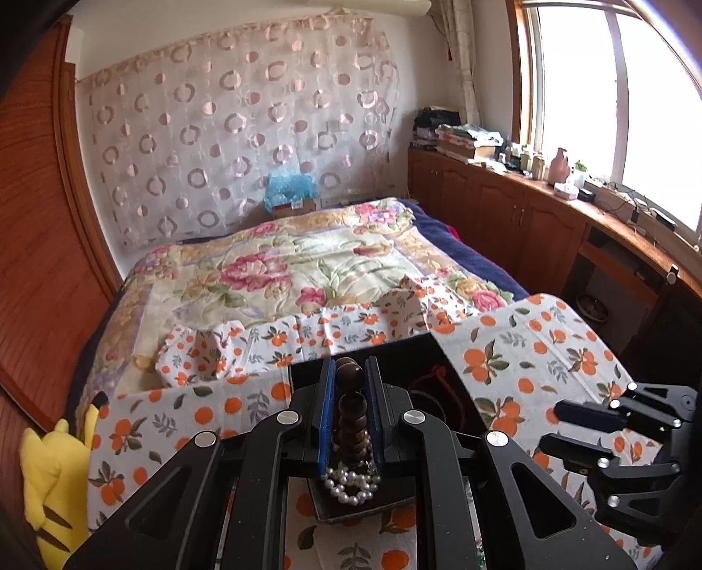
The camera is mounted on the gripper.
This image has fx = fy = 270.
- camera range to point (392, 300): 73.0 cm.
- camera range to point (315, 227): 119.5 cm.
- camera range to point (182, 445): 19.6 cm.
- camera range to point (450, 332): 29.9 cm.
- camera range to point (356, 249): 103.1 cm.
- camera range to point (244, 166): 159.7 cm.
